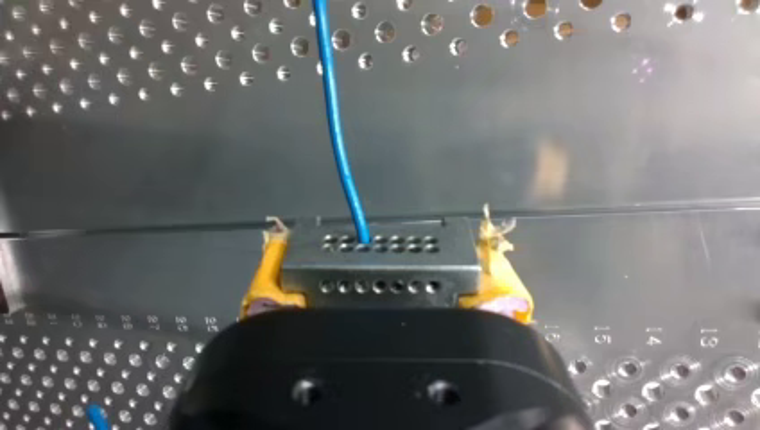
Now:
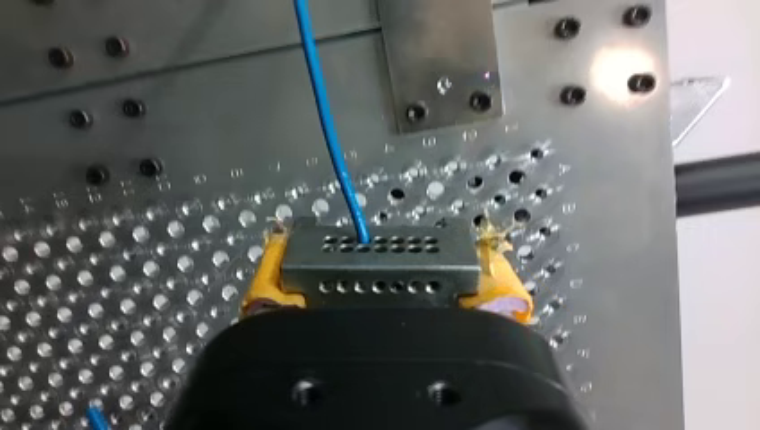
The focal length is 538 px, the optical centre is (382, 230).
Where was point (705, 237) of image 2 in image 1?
out of view
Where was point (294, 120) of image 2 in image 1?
out of view
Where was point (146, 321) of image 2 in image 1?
out of view
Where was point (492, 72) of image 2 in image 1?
out of view
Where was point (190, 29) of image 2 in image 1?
out of view
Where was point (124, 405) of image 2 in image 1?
out of view
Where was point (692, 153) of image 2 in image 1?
out of view
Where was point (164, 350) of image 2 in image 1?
out of view
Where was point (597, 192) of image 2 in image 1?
out of view
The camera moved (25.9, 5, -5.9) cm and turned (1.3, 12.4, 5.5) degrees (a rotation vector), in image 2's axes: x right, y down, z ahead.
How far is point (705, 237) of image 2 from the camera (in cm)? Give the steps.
Match in image 1: out of view, so can't triangulate
Estimated depth: about 31.4 cm
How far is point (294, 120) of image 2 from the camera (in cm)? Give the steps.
Match in image 1: out of view, so can't triangulate
Estimated depth: about 27.9 cm
